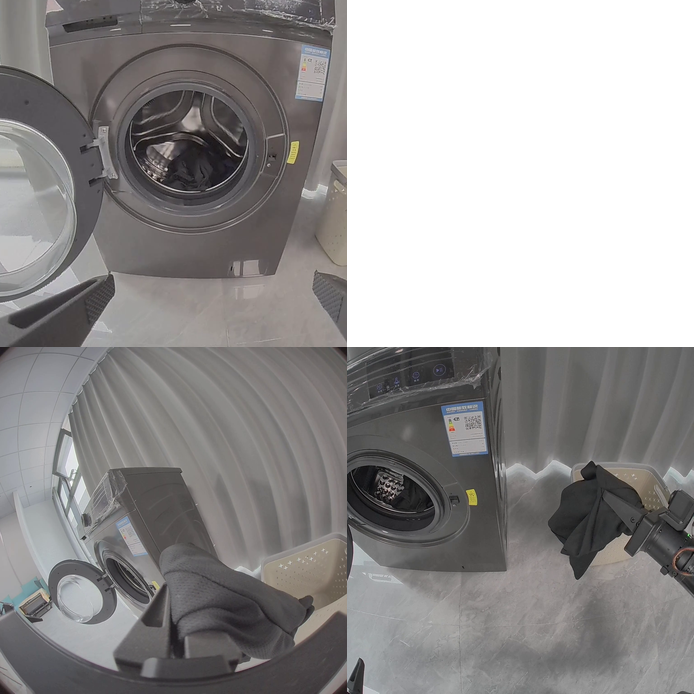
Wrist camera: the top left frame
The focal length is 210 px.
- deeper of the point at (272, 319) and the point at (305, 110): the point at (272, 319)
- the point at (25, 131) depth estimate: 13 in
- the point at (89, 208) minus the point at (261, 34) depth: 6 in
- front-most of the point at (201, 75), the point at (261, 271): the point at (201, 75)
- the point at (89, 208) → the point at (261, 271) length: 22 in
